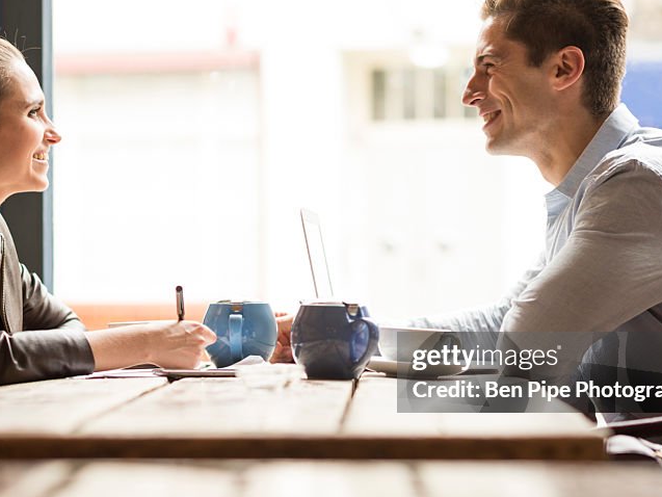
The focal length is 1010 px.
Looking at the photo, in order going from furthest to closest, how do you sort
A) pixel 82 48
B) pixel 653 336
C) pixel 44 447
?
1. pixel 82 48
2. pixel 653 336
3. pixel 44 447

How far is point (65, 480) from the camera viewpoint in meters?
0.71

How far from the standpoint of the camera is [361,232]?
7.48 metres

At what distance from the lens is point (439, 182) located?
7.12 meters

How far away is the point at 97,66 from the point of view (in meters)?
6.87

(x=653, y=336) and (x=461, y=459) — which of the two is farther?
(x=653, y=336)

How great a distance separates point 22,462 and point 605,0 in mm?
1510

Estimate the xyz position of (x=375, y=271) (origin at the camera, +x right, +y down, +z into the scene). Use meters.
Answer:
(0.33, 0.17, 7.45)

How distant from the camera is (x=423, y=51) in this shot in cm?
684

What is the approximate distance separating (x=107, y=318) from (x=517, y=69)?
1.94 meters

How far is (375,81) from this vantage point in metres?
7.27

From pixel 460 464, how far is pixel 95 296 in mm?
6567

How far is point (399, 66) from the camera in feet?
23.5

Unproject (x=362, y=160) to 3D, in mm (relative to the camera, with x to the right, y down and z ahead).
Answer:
(222, -628, 7213)

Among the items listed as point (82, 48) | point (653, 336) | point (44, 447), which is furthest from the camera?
point (82, 48)

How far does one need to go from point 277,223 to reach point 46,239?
4.45 m

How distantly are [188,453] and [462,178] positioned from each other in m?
6.40

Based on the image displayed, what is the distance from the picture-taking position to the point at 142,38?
6944mm

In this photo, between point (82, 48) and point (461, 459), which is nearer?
point (461, 459)

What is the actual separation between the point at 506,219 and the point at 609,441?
581cm

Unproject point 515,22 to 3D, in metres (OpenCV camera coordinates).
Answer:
(0.35, -0.43, 1.94)

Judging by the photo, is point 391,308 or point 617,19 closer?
point 617,19

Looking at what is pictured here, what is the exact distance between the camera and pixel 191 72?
22.9 ft
